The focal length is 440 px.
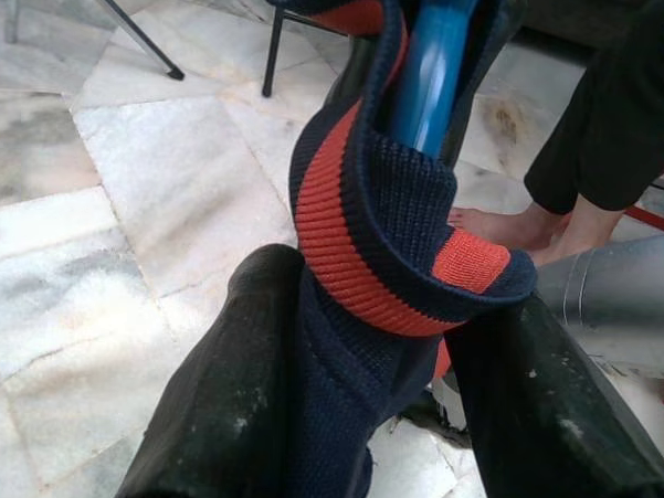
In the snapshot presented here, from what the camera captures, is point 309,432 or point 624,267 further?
point 624,267

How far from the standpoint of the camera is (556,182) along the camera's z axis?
780 millimetres

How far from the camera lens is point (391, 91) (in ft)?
0.207

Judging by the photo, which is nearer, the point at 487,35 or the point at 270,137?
the point at 487,35

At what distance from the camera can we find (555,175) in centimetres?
77.3

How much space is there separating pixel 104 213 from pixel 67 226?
70mm

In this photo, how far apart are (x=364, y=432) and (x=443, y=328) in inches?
0.76

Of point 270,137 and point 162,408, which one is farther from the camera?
point 270,137

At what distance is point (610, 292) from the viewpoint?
0.971 feet

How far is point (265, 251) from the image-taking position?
0.089 metres

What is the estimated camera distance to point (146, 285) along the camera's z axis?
83.4cm

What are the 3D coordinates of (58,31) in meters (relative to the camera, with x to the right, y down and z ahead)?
(-0.676, -0.538, 1.105)

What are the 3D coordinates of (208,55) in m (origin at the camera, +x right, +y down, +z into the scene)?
(-0.311, -0.487, 1.122)

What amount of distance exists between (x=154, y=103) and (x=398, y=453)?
91.2 cm

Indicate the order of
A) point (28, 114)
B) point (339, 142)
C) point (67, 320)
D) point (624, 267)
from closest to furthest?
point (339, 142), point (624, 267), point (67, 320), point (28, 114)

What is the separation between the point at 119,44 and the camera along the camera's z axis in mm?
1106

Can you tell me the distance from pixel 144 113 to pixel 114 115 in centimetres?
6.4

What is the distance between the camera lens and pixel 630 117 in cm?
55.1

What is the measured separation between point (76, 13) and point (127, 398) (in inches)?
38.88

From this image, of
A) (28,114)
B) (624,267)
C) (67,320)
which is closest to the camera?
(624,267)

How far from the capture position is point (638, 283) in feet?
0.921

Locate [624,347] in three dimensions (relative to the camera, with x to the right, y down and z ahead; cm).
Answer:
(20.2, 6.8, 29.8)

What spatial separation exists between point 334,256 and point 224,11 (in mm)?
1338
